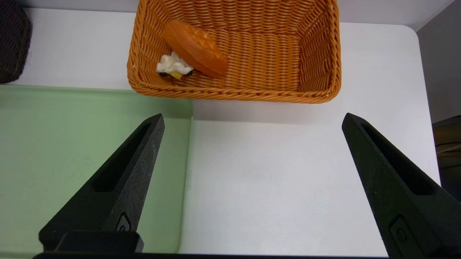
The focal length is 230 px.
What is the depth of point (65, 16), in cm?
44.6
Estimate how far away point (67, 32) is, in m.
0.44
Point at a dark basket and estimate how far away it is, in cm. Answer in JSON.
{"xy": [15, 22], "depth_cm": 39.3}
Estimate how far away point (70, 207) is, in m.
0.07
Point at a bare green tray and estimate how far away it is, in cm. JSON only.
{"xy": [66, 125], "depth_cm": 39.0}
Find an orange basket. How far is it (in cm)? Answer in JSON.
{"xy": [276, 35], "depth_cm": 42.5}
